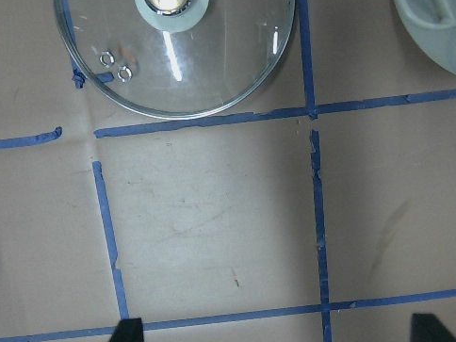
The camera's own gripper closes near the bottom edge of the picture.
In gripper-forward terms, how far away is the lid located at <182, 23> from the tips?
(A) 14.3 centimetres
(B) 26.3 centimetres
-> (B) 26.3 centimetres
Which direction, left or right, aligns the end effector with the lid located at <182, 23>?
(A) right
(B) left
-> (B) left
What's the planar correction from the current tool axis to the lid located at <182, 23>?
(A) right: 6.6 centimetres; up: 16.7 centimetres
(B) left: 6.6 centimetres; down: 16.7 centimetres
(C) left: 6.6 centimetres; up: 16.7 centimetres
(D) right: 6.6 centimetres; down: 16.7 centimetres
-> (C) left: 6.6 centimetres; up: 16.7 centimetres
